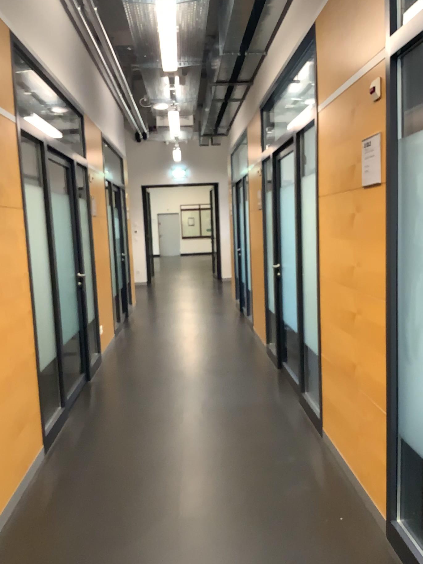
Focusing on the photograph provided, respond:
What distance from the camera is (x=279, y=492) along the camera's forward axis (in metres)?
2.64

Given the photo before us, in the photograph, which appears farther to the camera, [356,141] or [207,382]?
[207,382]

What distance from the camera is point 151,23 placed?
452cm

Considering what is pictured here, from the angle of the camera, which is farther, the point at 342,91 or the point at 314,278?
the point at 314,278

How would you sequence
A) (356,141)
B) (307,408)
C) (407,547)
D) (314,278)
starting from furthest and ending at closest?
(307,408) > (314,278) > (356,141) > (407,547)

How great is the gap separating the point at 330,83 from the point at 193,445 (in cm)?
233

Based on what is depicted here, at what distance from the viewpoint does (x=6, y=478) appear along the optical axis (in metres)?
2.49

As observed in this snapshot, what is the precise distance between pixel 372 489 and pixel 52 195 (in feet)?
9.95

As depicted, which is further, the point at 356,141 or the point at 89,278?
the point at 89,278

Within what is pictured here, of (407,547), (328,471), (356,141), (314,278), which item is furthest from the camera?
(314,278)

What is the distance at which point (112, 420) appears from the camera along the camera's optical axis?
3.71 meters

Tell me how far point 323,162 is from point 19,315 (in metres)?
1.94

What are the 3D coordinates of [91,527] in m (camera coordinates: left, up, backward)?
(0.58, -1.18, -2.40)

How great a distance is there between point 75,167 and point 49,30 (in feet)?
4.07

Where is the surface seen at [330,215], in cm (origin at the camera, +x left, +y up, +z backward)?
(-68, 38, -286)

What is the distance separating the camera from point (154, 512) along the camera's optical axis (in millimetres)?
2495

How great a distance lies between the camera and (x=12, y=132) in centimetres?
264

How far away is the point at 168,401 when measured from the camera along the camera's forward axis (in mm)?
4050

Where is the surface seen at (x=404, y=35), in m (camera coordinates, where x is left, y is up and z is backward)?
(-0.70, 0.89, -1.80)

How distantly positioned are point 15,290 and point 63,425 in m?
1.37

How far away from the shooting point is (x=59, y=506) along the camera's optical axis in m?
2.59

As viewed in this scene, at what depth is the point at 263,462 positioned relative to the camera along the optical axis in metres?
2.98

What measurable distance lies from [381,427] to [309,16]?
2.55 meters
